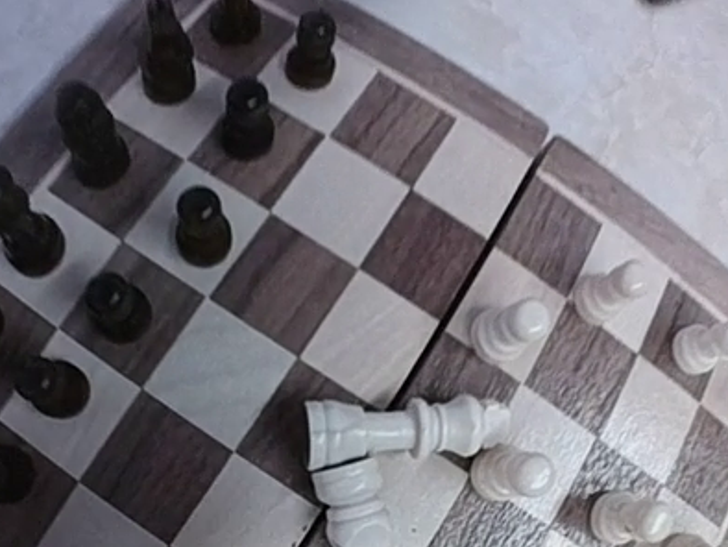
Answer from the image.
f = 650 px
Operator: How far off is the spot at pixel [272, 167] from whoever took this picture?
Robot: About 18.9 cm.
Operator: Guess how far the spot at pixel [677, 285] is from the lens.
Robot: About 20.4 cm.
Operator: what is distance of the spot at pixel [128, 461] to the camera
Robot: About 15.8 cm.
